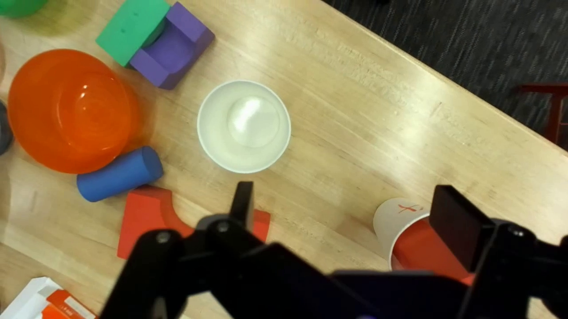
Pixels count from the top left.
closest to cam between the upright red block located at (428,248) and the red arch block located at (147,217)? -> That would be the upright red block.
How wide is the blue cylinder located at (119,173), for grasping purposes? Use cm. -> Somewhere near 3.4cm.
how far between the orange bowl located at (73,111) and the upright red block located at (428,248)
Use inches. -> Best guess: 15.0in.
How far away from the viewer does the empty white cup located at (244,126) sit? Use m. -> The empty white cup located at (244,126) sits about 0.328m away.
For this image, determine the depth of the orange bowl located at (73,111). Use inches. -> It's 14.0in away.
